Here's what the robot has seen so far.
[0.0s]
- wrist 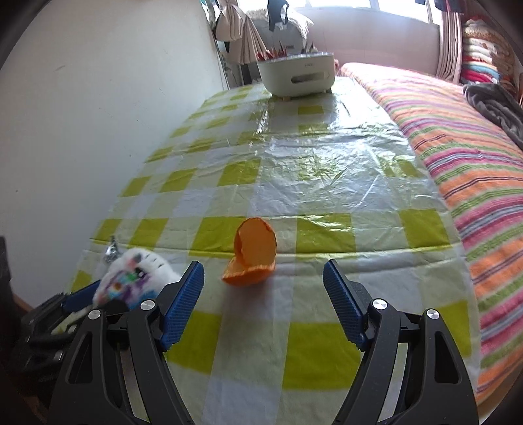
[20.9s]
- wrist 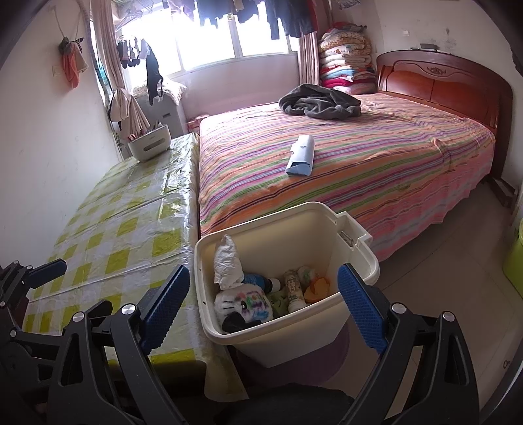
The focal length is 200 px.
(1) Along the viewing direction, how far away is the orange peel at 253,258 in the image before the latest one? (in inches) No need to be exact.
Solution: 6
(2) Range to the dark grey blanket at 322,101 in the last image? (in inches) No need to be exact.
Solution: 31
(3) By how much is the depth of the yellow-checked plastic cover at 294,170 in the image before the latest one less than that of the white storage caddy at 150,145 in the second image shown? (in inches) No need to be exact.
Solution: 20
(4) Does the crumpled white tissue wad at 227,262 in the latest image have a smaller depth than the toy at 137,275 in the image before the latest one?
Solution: Nope.
